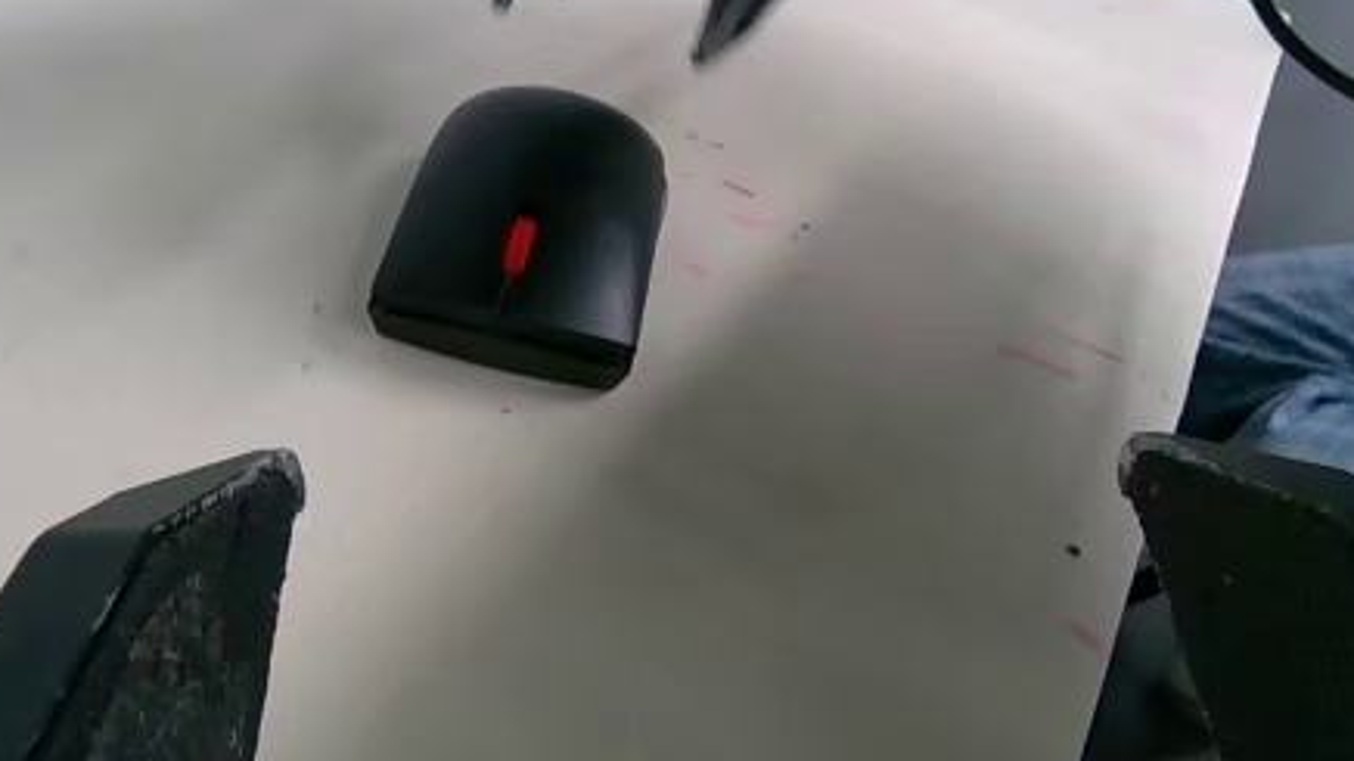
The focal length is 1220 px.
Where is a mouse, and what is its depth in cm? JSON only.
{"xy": [520, 256], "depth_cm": 26.7}
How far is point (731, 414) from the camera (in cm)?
26.5
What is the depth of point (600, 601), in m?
0.21
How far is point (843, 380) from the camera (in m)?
0.29
